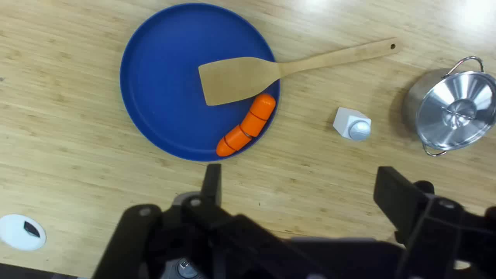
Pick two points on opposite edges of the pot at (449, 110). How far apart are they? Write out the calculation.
True size ≈ 12.5 cm
Edges: (438, 69), (469, 144)
Apparent size = √((469 - 438)² + (144 - 69)²) = 81 px
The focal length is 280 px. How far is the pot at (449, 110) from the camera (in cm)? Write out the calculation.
Distance from the camera = focal length × true size / apparent size = 280 × 12.5 / 81 = 43.2 cm
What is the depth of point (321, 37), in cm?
42.6
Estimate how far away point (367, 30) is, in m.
0.422
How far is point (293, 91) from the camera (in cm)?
46.1
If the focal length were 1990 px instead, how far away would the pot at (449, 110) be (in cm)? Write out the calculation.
Distance from the camera = focal length × true size / apparent size = 1990 × 12.5 / 81 = 307.1 cm
